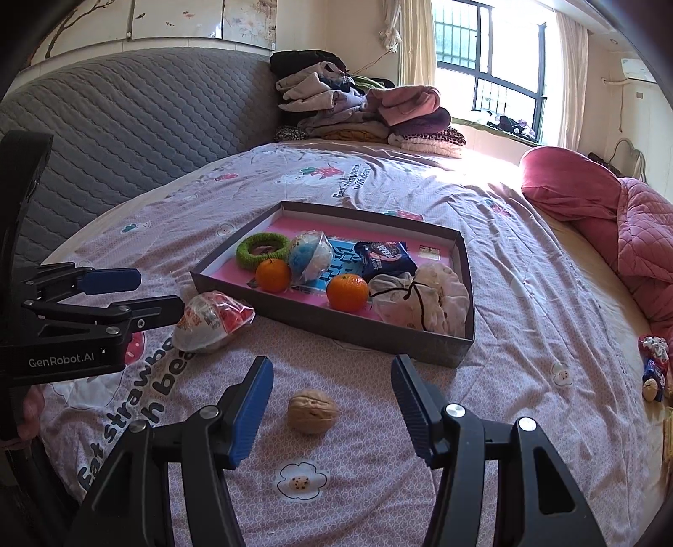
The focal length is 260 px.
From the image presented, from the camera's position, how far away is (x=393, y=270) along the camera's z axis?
28.2 cm

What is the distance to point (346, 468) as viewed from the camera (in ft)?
0.475

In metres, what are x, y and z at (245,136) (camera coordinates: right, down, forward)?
(-0.417, -0.745, 1.008)

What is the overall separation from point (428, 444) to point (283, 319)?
7.81 inches

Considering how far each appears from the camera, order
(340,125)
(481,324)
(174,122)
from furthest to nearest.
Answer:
(340,125) > (174,122) > (481,324)

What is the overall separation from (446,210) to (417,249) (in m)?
0.197

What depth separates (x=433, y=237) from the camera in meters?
0.369

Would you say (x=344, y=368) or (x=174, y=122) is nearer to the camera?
(x=344, y=368)

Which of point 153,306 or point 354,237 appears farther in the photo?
point 354,237

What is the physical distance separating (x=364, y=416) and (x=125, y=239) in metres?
0.511

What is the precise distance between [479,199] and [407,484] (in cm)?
62.0

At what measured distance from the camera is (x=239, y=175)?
2.029 ft

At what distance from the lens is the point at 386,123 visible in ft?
3.260

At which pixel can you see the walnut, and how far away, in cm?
(313,410), 15.6 cm

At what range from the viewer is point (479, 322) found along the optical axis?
9.91 inches

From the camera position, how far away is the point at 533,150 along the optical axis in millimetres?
565

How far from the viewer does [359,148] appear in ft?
2.715

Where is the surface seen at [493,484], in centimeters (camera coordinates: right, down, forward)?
(11.5, 13.6, 12.1)
